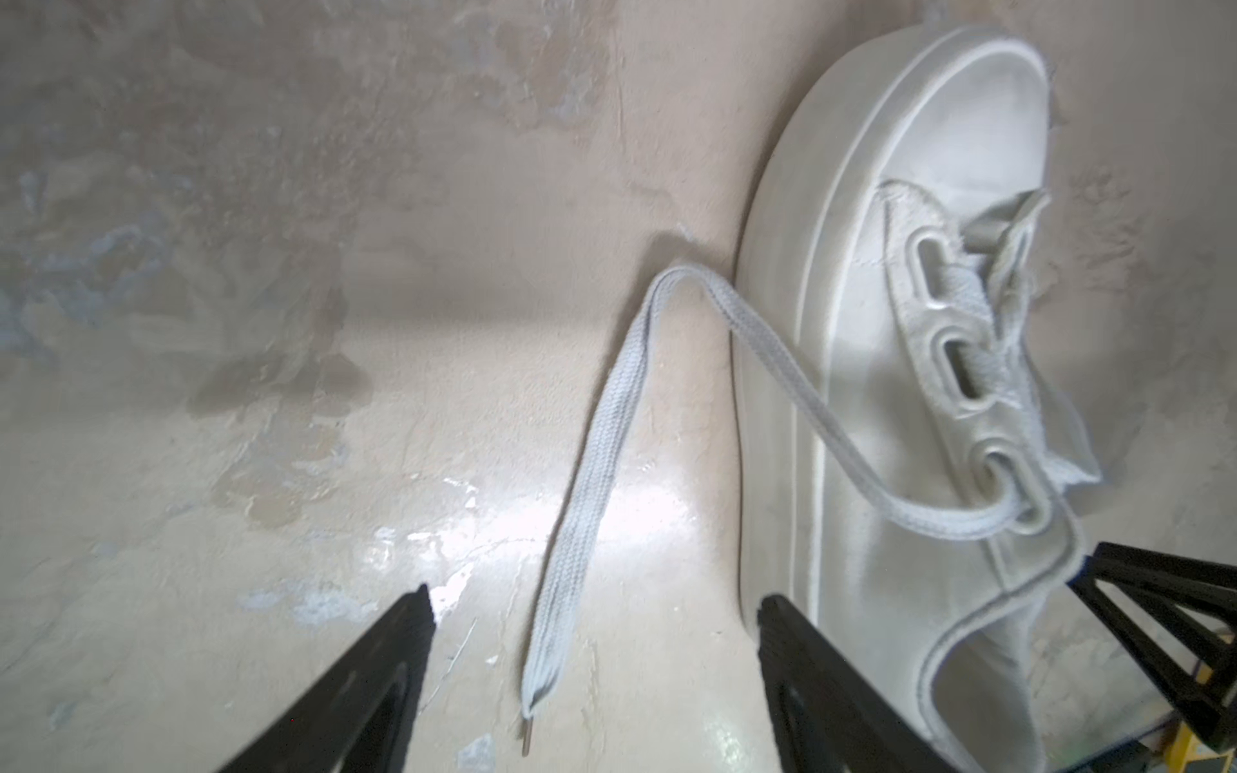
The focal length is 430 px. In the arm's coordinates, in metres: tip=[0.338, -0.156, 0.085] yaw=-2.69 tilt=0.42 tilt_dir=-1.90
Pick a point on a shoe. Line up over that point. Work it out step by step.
Shoe: pixel (899, 202)
Going straight down, the gripper lands at: (530, 483)
Offset right in the image ~ 0.108 m
Offset up in the image ~ 0.091 m
Image right, in the arm's axes = (cos(yaw), sin(yaw)) = (cos(-2.69), sin(-2.69)) = (-0.900, -0.436)
Image up, in the arm's axes = (-sin(yaw), cos(yaw)) = (0.436, -0.900)
Move = offset right * image right + offset up * image up = 0.108 * (-0.900, -0.436) + 0.091 * (0.436, -0.900) = (-0.058, -0.129) m
New position = tip + move = (0.338, -0.156) + (-0.058, -0.129) = (0.280, -0.285) m
Length of the move = sqrt((-0.058)**2 + (-0.129)**2) = 0.141 m
Lined up before moving (within 0.02 m)? 0.141 >= 0.02, so no
